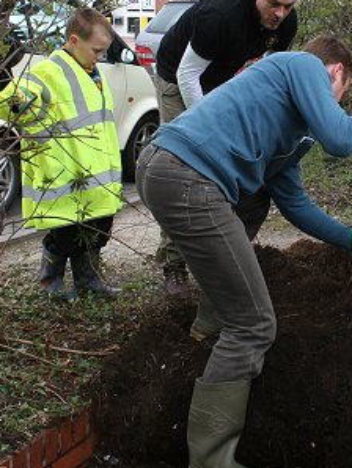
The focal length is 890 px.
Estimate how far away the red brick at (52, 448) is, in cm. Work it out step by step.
Opposite edges: (51, 429), (52, 462)
Real size ≈ 11.4 cm
Apparent size = sqrt((52 - 51)^2 + (462 - 429)^2) = 33 px
Distance from the camera = focal length * real size / apparent size = 890 * 11.4 / 33 = 307.5 cm
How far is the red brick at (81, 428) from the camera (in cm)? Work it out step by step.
Opposite edges: (78, 411), (82, 445)
Real size ≈ 12.1 cm
Apparent size = sqrt((82 - 78)^2 + (445 - 411)^2) = 34 px
Distance from the camera = focal length * real size / apparent size = 890 * 12.1 / 34 = 316.7 cm
